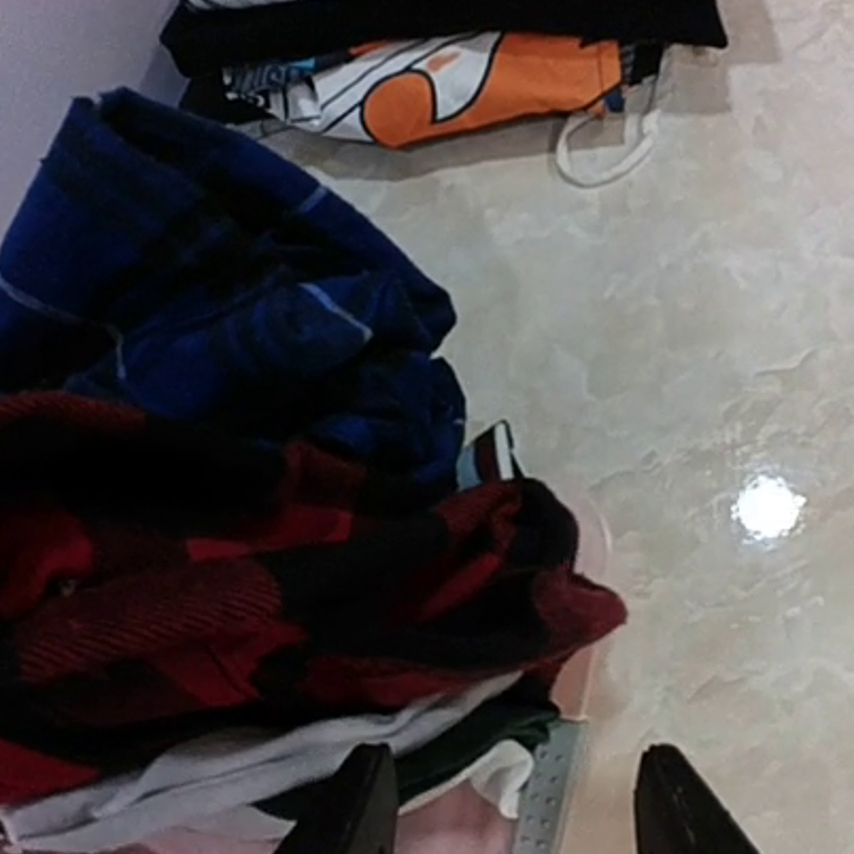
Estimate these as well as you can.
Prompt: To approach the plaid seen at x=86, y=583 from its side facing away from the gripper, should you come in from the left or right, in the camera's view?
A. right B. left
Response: B

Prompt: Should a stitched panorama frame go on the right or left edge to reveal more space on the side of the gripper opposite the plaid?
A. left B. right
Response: B

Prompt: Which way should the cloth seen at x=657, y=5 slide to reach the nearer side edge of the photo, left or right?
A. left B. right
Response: B

